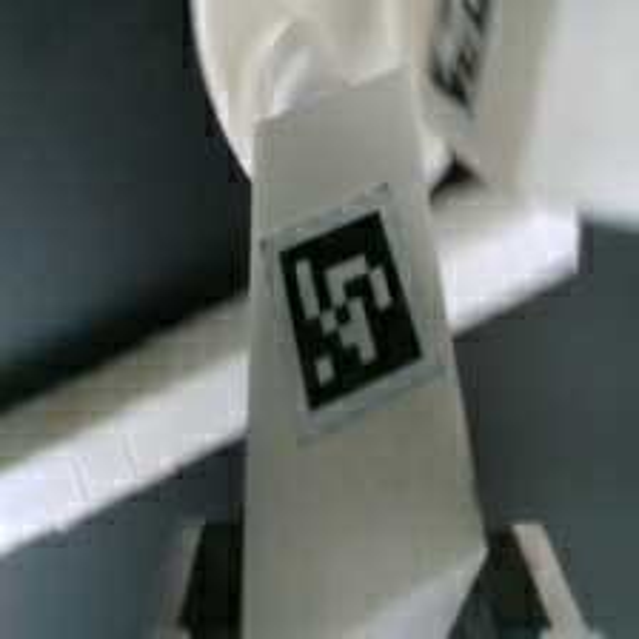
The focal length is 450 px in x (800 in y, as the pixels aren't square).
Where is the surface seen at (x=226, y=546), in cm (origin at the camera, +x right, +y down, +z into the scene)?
(-1.9, 2.5, 8.7)

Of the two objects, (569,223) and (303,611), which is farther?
(569,223)

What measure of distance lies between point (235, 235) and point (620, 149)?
5.36 inches

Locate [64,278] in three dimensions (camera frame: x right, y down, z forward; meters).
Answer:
(-0.106, -0.008, 0.185)

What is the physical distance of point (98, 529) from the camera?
220mm

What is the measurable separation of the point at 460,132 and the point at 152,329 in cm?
13.7

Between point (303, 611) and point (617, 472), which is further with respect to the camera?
point (617, 472)

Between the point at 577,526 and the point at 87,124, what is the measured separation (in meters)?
0.281

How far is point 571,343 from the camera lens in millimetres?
230

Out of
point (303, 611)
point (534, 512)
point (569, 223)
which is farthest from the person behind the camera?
point (534, 512)

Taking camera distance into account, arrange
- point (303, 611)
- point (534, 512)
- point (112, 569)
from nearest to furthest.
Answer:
point (303, 611), point (112, 569), point (534, 512)

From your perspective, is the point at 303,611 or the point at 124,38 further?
the point at 124,38

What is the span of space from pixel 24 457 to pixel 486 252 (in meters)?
0.182

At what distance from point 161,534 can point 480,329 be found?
16.8 cm

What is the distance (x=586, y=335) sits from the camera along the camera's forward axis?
0.230 meters

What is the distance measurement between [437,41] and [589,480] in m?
0.199

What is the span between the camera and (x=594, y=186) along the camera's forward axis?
110mm

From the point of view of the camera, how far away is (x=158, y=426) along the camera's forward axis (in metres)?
0.173

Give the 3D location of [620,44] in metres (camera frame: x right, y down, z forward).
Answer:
(0.067, -0.034, 0.102)

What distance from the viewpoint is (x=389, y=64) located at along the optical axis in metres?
0.172

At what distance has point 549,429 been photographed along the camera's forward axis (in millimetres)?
244

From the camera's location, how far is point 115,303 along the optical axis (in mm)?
191

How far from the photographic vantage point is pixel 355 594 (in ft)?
0.218
